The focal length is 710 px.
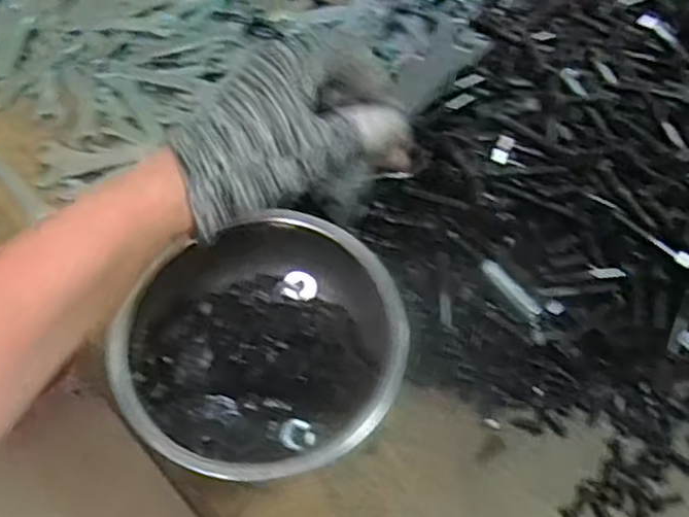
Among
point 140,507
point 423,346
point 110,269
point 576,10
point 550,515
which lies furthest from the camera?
point 140,507

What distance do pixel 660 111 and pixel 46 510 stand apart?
0.904 meters

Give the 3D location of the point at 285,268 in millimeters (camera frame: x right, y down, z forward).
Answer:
(-41, 7, 500)

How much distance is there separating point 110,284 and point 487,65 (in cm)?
35.2

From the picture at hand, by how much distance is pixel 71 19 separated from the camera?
0.612 m

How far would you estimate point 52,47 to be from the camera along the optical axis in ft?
1.955

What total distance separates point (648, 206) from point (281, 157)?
28.6cm

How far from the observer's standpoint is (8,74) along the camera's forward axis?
0.580m

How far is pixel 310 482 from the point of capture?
43.7cm

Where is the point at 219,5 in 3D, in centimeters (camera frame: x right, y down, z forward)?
(-11.0, -22.3, 62.7)

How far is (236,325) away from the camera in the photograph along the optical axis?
1.563 feet

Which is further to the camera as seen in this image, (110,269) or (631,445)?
(631,445)

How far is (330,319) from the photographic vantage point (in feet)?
1.578

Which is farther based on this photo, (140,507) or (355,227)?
(140,507)

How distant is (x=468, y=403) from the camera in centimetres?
46.2

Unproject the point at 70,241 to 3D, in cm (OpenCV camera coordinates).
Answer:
(-11.5, -0.7, 30.1)

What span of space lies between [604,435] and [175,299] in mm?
292

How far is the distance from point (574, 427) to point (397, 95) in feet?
0.838

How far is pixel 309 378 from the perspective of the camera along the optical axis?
457 mm

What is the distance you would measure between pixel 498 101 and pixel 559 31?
0.311 feet

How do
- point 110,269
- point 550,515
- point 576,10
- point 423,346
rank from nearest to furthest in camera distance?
1. point 110,269
2. point 550,515
3. point 423,346
4. point 576,10

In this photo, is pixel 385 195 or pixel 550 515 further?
pixel 385 195

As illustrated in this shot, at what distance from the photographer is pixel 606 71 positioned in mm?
552
